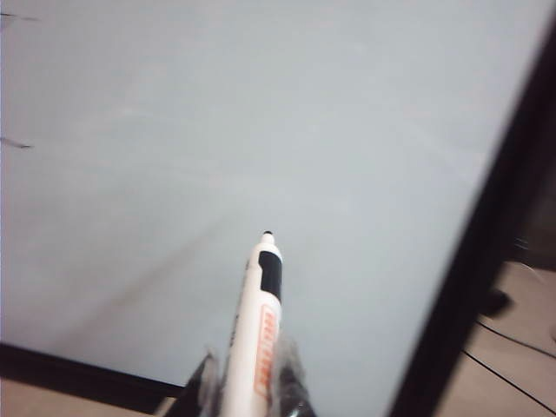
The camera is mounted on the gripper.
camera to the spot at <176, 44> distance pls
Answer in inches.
About 11.1 inches.

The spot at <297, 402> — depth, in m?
It's about 0.082 meters away.

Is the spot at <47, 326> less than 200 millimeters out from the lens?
No

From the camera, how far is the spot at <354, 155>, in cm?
29.0 centimeters.

